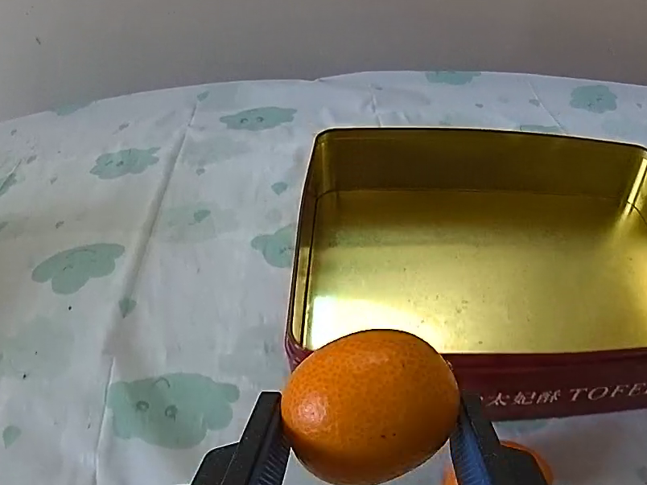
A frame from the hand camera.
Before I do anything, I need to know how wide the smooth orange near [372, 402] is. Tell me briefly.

Best guess: 3.9 centimetres.

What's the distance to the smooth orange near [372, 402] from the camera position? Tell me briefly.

9.9 centimetres, roughly.

